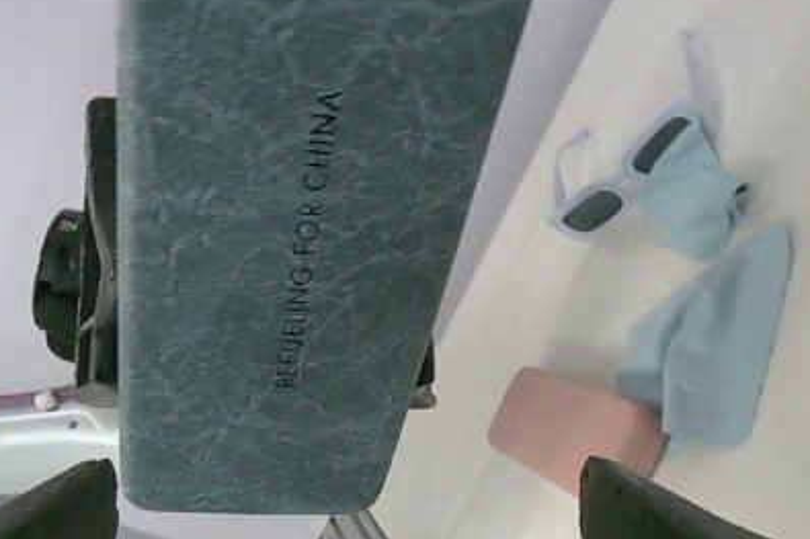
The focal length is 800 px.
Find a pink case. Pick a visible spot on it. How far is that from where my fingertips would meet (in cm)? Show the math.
Where the fingertips would meet: at (334, 461), depth ≈ 14.9 cm
Pink case: at (554, 421), depth ≈ 55.1 cm
Ahead = object depth - fingertip depth = 55.1 - 14.9 = 40.2 cm
Right of the fingertips ≈ 14.8 cm
Down from the fingertips ≈ 1.8 cm
Distance = √(ahead² + right² + down²) = √(40.2² + 14.8² + 1.8²) = 42.9 cm
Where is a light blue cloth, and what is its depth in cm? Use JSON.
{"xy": [700, 353], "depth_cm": 47.7}
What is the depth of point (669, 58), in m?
0.671
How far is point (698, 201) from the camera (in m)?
0.533
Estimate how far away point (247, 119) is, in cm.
13.3
